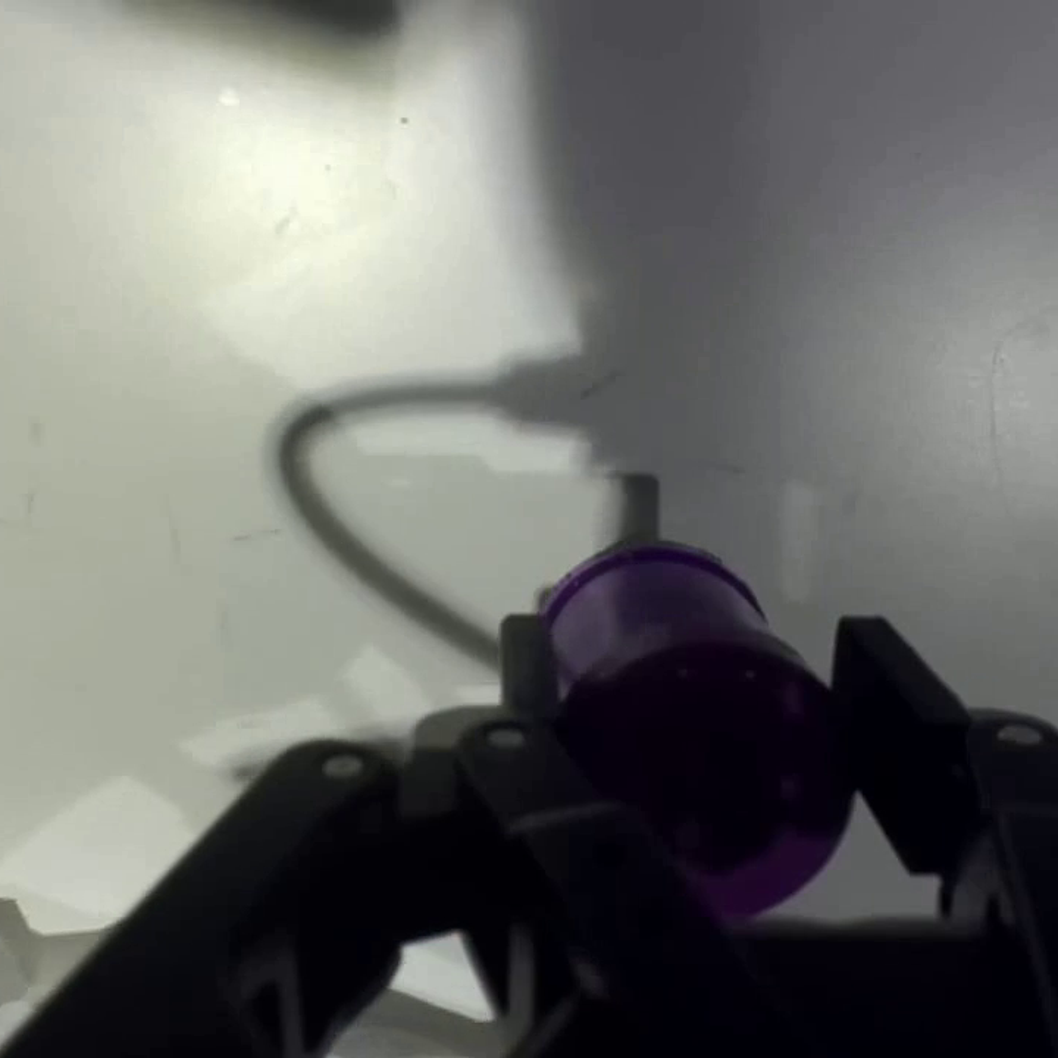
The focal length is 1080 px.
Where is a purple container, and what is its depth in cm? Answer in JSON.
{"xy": [697, 717], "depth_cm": 15.3}
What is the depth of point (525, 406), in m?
0.233
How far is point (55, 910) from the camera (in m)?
0.266
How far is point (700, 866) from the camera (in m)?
0.154
